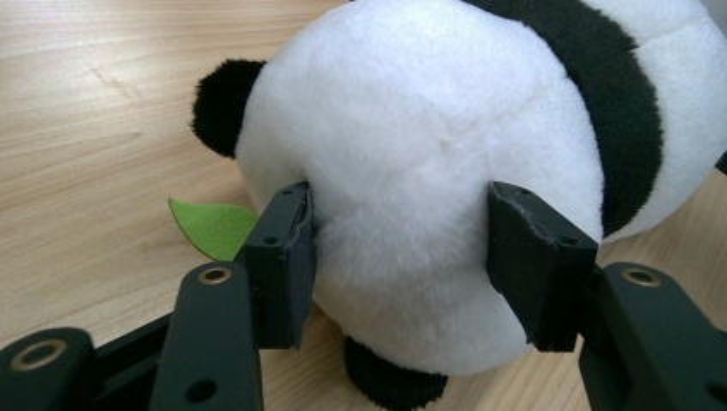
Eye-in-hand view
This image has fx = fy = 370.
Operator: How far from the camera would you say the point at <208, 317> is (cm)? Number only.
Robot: 5.9
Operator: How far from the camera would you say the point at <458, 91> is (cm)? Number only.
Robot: 9.0
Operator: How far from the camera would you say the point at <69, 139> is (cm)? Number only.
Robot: 16.2
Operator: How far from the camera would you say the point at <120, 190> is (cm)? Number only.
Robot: 15.6
